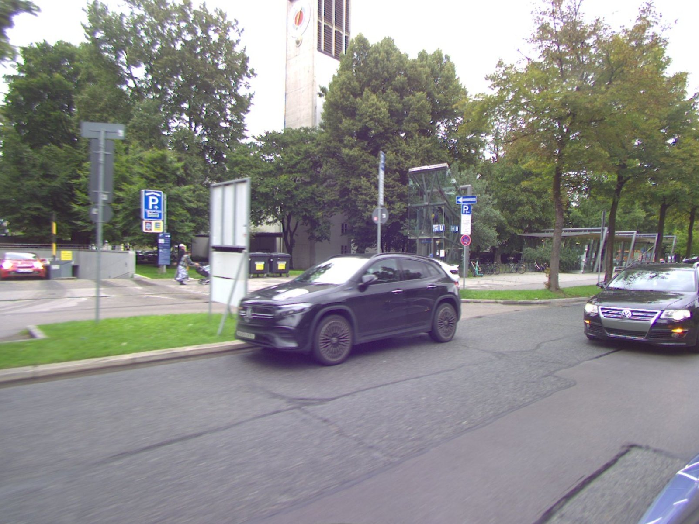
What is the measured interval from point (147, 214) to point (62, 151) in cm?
2610

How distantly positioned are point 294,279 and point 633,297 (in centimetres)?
571

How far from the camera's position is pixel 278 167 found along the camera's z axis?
1429 inches

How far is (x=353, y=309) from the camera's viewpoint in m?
6.44

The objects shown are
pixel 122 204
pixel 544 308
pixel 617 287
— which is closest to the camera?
pixel 617 287

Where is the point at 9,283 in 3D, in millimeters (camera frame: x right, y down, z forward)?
(-12983, 791, 16375)

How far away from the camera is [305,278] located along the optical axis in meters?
7.71

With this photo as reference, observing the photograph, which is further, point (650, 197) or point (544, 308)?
point (650, 197)

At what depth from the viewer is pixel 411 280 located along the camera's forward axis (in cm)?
759

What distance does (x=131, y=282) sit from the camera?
1840cm

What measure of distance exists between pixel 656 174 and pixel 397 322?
2095 centimetres

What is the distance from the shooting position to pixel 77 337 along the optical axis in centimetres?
685

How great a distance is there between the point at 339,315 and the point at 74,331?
4.75m

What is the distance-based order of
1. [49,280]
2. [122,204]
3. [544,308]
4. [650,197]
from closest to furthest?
1. [544,308]
2. [49,280]
3. [122,204]
4. [650,197]

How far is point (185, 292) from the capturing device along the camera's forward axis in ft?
54.5

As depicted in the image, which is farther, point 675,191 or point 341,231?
point 341,231

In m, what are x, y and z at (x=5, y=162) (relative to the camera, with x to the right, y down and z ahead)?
(-30.73, -8.60, 38.22)

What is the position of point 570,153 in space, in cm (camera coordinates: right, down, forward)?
(755, -357, 1490)

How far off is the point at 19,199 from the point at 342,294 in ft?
139

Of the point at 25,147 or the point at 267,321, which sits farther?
the point at 25,147

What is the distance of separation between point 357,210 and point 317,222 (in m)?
5.37

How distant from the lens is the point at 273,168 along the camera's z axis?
35.3 meters

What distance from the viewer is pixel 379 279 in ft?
26.4
